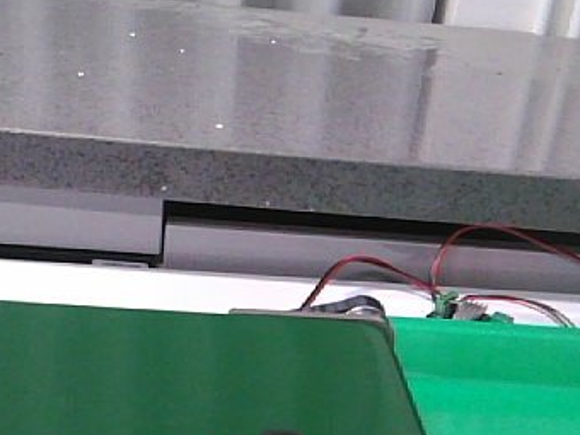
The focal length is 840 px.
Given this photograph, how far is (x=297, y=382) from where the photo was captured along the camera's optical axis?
13.67 inches

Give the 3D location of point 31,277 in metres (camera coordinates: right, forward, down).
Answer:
(-0.172, 0.552, 0.040)

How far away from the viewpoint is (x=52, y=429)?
30.0cm

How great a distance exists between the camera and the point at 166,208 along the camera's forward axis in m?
0.58

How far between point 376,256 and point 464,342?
5.09 inches

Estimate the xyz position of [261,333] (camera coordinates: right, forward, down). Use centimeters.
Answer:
(-1.3, 38.1, 5.3)

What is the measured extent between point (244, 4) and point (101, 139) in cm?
62.6

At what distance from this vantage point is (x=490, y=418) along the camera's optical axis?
457 mm

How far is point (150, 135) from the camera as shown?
21.76 inches

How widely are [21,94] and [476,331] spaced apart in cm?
36.0

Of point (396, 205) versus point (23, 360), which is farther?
point (396, 205)

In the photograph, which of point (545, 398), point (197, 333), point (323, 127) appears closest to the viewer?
point (197, 333)

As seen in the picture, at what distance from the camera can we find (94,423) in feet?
1.00

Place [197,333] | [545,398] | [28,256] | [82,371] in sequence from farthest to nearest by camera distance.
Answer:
[28,256] > [545,398] > [197,333] > [82,371]

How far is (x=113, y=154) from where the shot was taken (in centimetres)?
54.0

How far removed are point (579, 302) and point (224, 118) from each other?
28.5 cm

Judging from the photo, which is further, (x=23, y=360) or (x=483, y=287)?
(x=483, y=287)

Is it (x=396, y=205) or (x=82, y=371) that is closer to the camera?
(x=82, y=371)

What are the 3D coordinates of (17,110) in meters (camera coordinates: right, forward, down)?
(-0.185, 0.571, -0.073)

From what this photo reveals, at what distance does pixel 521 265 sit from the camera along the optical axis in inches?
24.05

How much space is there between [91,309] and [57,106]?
25.0 cm

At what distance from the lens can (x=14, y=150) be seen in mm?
534

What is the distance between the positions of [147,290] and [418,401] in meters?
0.20
